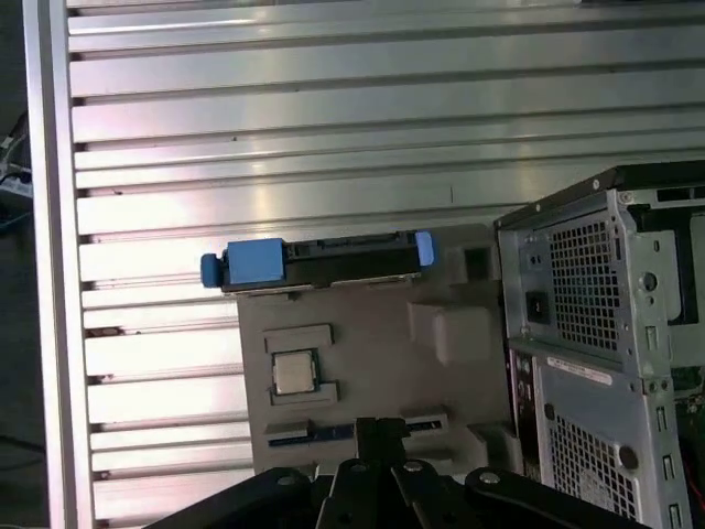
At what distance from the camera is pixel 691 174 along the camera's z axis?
20.9cm

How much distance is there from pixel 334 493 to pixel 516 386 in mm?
295

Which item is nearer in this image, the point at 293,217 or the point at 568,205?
the point at 568,205

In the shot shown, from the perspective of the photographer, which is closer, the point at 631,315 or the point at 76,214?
the point at 631,315

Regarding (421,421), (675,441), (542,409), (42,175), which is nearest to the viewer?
(675,441)

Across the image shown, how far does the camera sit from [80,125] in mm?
376

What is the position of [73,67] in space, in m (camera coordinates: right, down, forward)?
(-0.241, -0.176, 0.377)

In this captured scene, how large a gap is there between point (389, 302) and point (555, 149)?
0.661 feet

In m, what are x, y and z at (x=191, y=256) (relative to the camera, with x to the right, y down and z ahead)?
(-0.136, -0.011, 0.374)

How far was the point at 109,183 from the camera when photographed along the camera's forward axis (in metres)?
0.376

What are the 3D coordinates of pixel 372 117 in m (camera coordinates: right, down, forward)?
(0.020, -0.133, 0.382)

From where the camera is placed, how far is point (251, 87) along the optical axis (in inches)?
15.10

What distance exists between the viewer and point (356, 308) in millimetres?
365

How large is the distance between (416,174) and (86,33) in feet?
1.039

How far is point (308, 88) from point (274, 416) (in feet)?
0.927

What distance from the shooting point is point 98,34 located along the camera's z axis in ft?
1.250

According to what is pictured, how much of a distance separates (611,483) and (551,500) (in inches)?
6.81

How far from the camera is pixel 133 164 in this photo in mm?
377

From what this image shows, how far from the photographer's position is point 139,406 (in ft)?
1.206

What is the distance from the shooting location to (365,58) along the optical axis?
1.260ft

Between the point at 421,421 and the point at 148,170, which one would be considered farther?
the point at 148,170

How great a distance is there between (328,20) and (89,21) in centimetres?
21.0

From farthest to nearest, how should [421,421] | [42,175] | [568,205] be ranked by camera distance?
[42,175], [421,421], [568,205]
